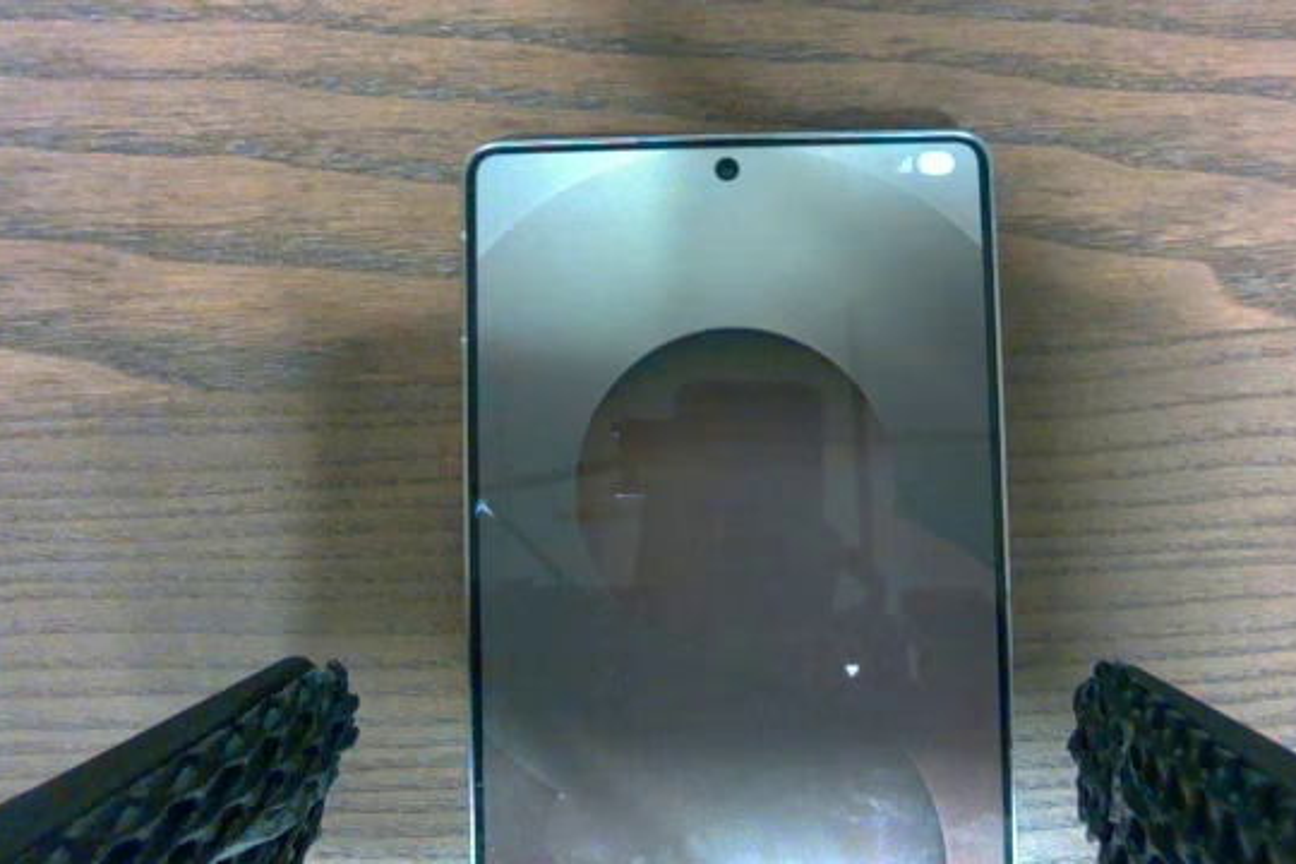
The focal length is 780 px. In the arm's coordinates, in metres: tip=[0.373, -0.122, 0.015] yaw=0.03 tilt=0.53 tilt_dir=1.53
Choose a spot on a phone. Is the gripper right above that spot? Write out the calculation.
Phone: at (740, 548)
Going straight down, the gripper lands at: (700, 679)
Error right in the image ≈ 0.006 m
Error up in the image ≈ 0.018 m
Image right, in the arm's axes = (cos(yaw), sin(yaw)) = (cos(0.03), sin(0.03)) = (1.000, 0.030)
Image up, in the arm's axes = (-sin(yaw), cos(yaw)) = (-0.030, 1.000)
Move = error right × image right + error up × image up = 0.006 × (1.000, 0.030) + 0.018 × (-0.030, 1.000) = (0.005, 0.018) m
New position = tip + move = (0.373, -0.122) + (0.005, 0.018) = (0.378, -0.104) m
Length of the move = √(0.005² + 0.018²) = 0.019 m
Lined up (within 0.02 m)? 0.019 < 0.02, so yes
